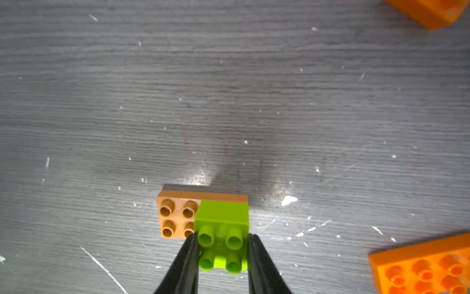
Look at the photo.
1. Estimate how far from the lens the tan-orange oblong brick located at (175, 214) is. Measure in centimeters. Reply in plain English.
Roughly 11.4cm.
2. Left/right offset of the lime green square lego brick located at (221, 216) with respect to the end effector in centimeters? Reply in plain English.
I'd say 0.5cm left.
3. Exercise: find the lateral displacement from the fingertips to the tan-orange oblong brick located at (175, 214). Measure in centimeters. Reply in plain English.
3.8cm left.
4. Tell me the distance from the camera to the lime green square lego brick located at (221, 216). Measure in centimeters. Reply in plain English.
Depth: 9.7cm.
